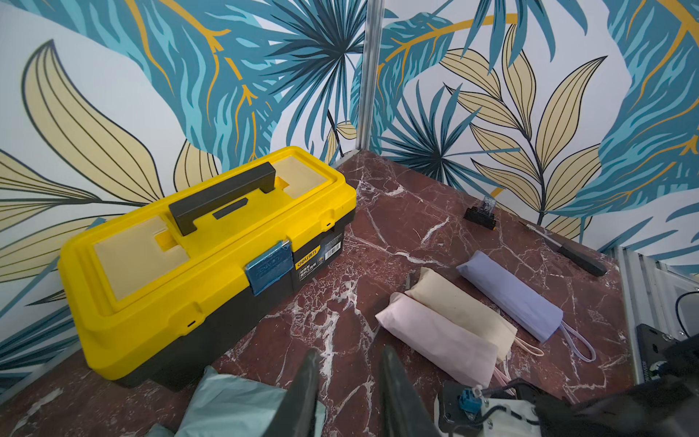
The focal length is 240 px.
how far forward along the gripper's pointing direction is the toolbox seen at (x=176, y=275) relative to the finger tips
6 inches
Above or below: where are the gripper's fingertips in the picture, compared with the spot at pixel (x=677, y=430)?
above
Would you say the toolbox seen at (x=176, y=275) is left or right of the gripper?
left
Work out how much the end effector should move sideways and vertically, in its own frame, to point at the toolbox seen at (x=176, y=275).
7 inches left, 3 inches down
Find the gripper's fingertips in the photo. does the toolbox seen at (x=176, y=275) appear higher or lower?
higher
